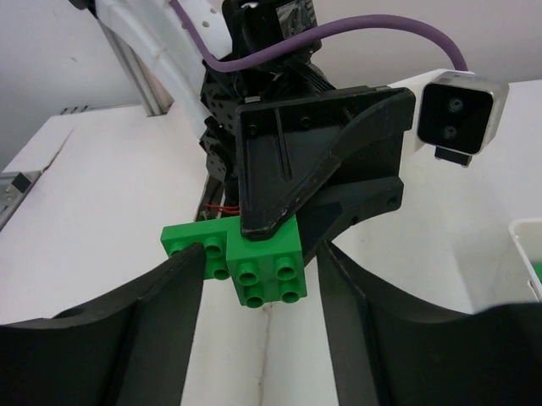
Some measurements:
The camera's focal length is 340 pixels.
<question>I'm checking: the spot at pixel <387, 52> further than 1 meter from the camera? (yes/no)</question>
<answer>No</answer>
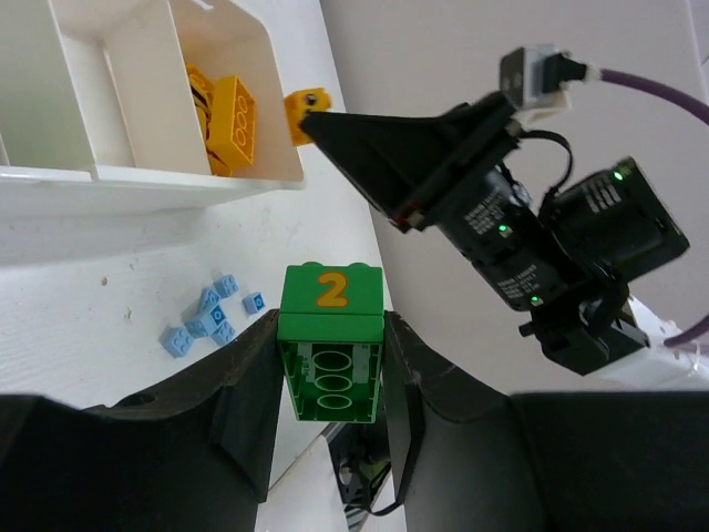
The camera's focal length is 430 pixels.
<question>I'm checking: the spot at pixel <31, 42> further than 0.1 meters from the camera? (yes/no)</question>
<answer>Yes</answer>
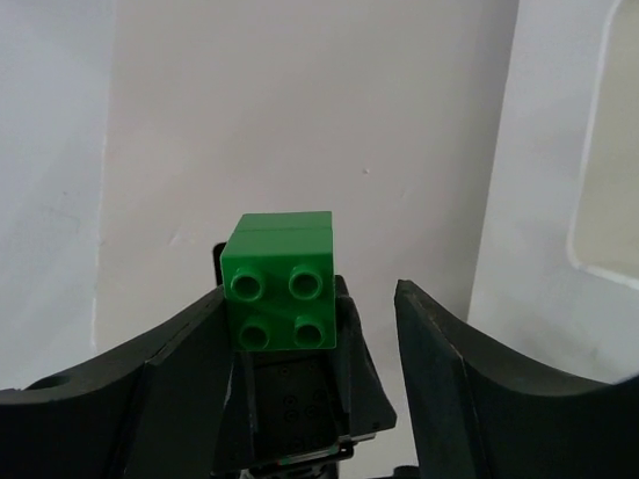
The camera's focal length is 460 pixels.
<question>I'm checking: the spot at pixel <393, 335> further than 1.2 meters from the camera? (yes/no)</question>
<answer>No</answer>
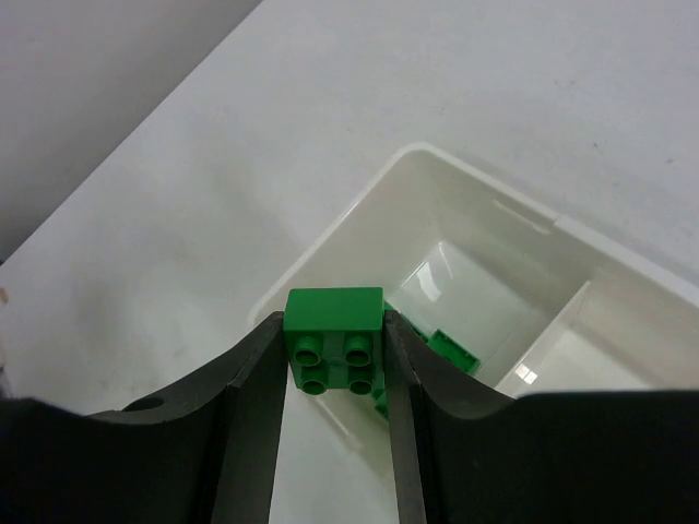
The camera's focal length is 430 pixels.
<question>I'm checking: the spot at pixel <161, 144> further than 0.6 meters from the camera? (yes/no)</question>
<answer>No</answer>
